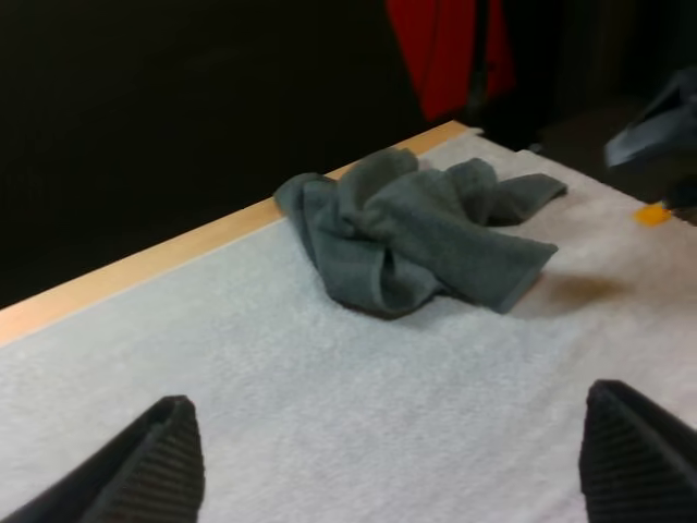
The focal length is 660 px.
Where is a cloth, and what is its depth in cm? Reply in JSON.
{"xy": [395, 234], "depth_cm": 63.5}
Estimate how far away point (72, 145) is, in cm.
103.8
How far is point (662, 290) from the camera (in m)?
0.628
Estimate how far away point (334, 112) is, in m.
1.361
